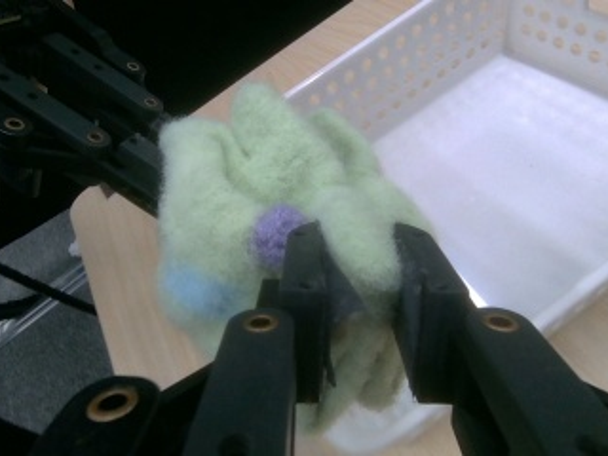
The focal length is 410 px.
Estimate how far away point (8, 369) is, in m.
1.207
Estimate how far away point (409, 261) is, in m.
0.081
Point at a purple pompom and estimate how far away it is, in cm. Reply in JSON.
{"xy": [282, 219], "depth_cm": 9.3}
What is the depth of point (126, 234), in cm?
38.0
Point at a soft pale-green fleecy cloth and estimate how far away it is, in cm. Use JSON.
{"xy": [293, 160], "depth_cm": 9.9}
